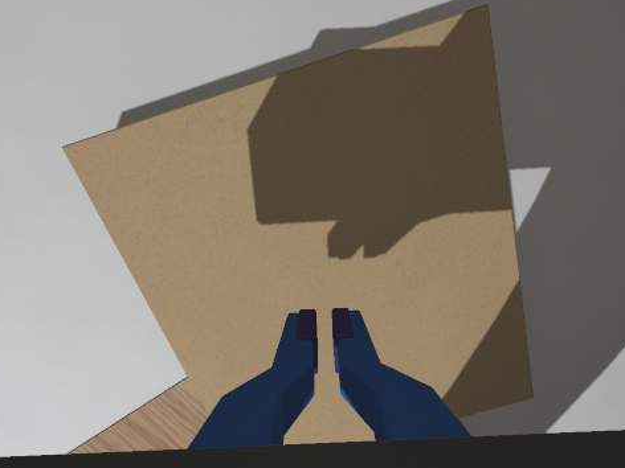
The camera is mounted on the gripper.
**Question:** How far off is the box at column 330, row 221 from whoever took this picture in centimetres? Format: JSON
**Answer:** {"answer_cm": 13.5}

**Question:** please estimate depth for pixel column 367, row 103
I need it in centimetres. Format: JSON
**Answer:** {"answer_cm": 12.1}

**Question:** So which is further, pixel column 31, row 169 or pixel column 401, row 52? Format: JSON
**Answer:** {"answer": "pixel column 31, row 169"}

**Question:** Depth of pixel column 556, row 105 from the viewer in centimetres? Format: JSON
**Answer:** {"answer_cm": 15.0}

